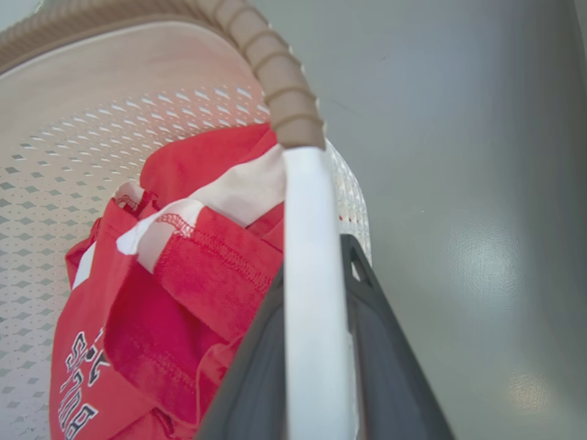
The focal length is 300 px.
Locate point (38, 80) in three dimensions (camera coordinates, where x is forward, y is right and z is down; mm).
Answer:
(166, -140, -77)

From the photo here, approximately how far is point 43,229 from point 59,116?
9.9 cm

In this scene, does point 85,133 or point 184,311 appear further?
point 85,133

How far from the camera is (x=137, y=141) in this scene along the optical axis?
8.34 inches

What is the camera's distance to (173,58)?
15.0 centimetres

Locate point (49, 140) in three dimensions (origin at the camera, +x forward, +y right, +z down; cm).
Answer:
(20.5, -16.3, -5.4)

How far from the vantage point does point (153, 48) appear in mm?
145

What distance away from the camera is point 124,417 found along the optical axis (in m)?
0.147

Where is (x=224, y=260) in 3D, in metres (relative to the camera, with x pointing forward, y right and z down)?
(0.138, -0.031, 0.018)

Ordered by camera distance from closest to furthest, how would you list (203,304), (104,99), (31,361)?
(203,304)
(104,99)
(31,361)

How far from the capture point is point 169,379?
13.8 cm

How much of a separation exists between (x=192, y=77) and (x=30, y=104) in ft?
0.345

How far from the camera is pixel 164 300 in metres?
0.148

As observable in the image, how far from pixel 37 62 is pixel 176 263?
128mm

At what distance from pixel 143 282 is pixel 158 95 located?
10.8cm

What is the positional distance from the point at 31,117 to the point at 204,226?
5.78 inches

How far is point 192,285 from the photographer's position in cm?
14.0

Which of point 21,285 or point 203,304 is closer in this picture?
point 203,304

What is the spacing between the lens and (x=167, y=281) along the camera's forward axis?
0.144 meters

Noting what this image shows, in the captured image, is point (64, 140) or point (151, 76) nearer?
point (151, 76)

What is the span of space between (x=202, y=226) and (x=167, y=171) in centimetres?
7.6

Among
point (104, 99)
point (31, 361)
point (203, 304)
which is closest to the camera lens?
point (203, 304)

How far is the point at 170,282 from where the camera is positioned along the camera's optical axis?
14.3 cm
